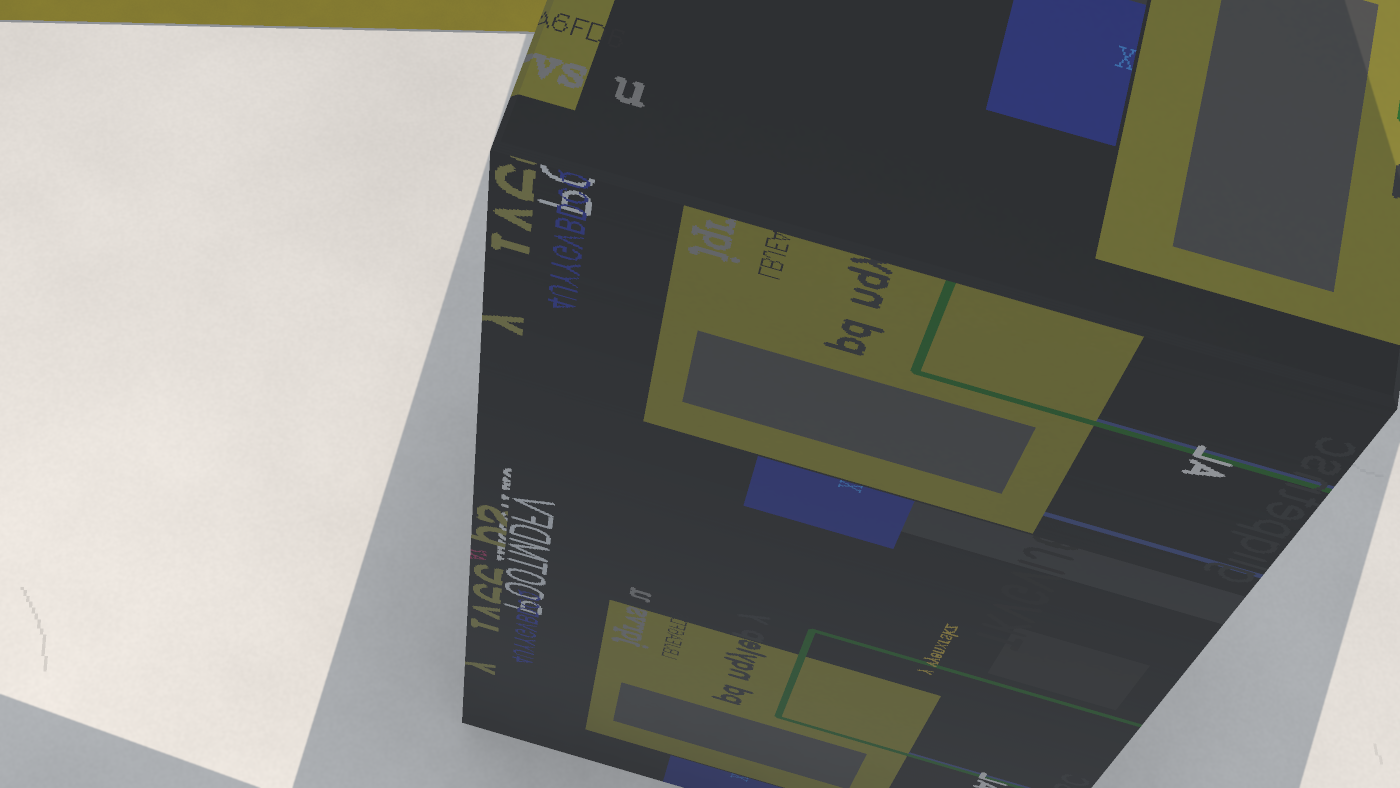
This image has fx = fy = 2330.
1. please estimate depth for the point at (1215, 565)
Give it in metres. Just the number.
0.262
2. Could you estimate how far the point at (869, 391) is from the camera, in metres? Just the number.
0.249
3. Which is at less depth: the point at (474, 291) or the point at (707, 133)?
point at (707, 133)
